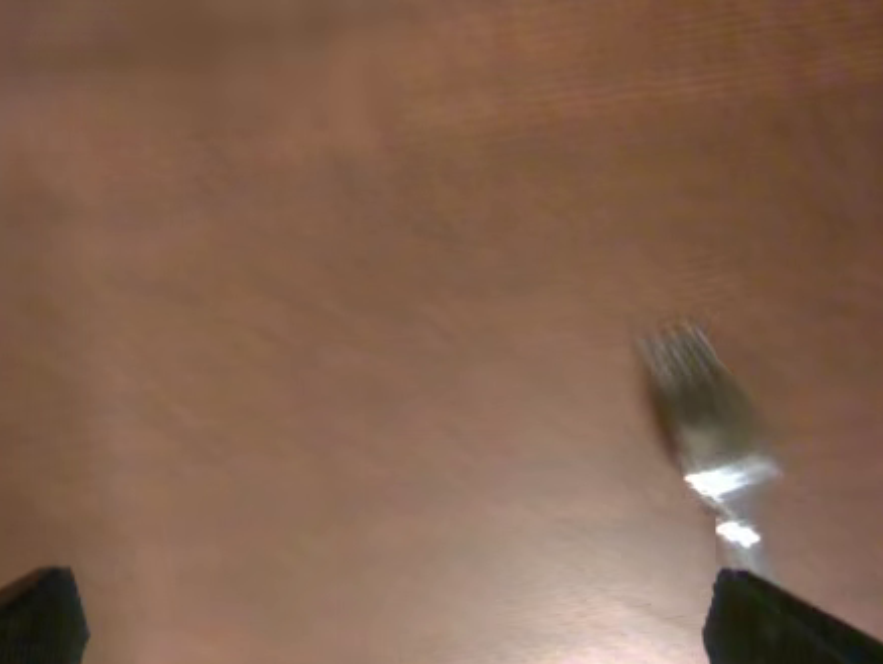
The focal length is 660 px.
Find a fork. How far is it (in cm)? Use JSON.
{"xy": [708, 420], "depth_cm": 23.4}
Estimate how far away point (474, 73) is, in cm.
22.2
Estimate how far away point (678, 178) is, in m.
0.226
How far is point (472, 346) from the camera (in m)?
0.230
